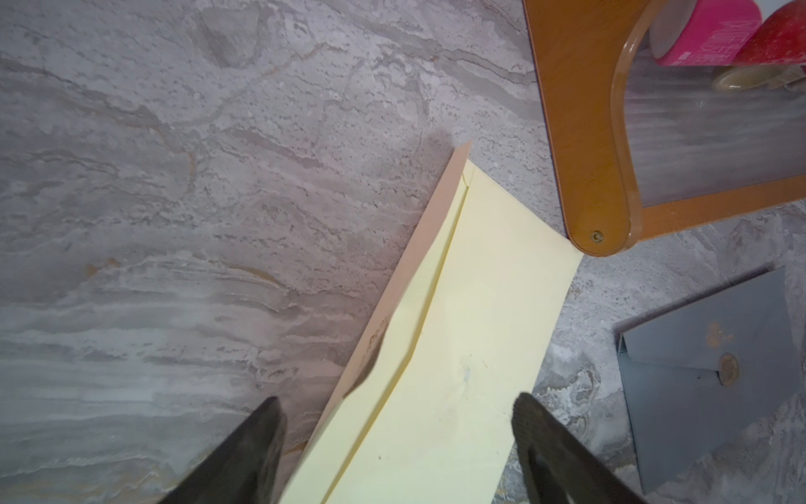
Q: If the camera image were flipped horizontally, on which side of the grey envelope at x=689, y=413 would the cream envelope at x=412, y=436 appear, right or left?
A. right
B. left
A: A
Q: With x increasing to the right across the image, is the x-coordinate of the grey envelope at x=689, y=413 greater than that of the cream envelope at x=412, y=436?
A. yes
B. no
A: A
